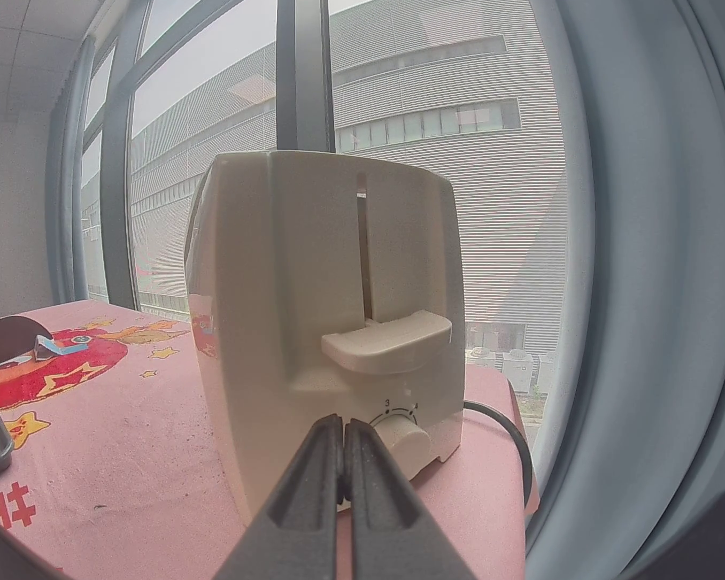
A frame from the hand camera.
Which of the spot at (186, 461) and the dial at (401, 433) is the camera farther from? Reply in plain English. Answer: Given the spot at (186, 461) and the dial at (401, 433), the farther one from the lens is the spot at (186, 461).
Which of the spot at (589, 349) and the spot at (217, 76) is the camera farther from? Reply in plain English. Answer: Given the spot at (589, 349) and the spot at (217, 76), the farther one from the lens is the spot at (217, 76).
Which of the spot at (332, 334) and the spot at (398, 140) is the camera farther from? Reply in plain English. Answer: Given the spot at (332, 334) and the spot at (398, 140), the farther one from the lens is the spot at (398, 140).
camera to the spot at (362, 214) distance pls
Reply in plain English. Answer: From where the picture was taken, the spot at (362, 214) is about 10.6 cm away.
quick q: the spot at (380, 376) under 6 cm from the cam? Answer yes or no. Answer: no
